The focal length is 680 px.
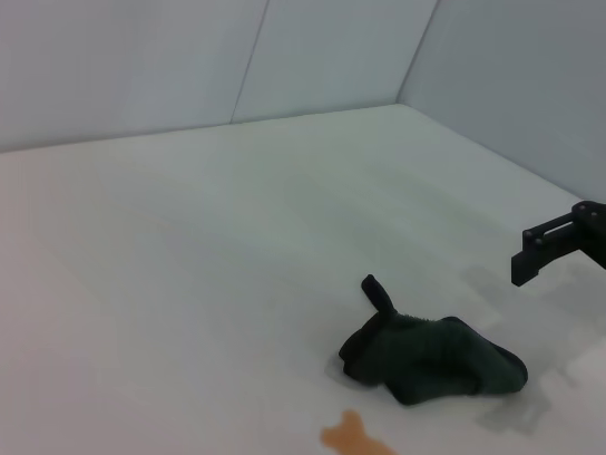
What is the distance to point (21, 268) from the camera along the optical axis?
0.408m

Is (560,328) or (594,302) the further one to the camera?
(594,302)

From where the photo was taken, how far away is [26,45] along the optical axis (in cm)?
47.8

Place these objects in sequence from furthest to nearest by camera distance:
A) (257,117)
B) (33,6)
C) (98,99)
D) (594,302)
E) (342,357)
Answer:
(257,117)
(594,302)
(98,99)
(33,6)
(342,357)

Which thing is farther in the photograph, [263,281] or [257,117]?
[257,117]

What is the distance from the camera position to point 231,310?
44.3cm

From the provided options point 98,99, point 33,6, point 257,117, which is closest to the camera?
point 33,6

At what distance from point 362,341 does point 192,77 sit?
0.328m

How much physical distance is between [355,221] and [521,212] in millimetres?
277

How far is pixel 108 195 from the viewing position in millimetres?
510

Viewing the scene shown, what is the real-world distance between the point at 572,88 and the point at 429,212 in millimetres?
331

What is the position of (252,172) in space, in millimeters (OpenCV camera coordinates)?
(-47, -52, 634)

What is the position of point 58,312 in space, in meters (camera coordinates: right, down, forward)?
(-0.137, 0.048, 0.387)

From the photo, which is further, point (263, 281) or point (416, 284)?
point (416, 284)

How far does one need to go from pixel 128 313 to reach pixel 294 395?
0.357 feet

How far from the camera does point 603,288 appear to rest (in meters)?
0.693

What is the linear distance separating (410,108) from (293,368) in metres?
0.685

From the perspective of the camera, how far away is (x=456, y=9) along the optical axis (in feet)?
3.082

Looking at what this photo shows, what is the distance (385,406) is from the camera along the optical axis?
1.362 feet

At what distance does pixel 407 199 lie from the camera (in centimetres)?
71.3

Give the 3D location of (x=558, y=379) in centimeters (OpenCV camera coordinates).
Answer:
(19.2, 11.4, 51.1)

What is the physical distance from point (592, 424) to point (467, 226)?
0.268 meters

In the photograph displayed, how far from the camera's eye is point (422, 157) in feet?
2.780
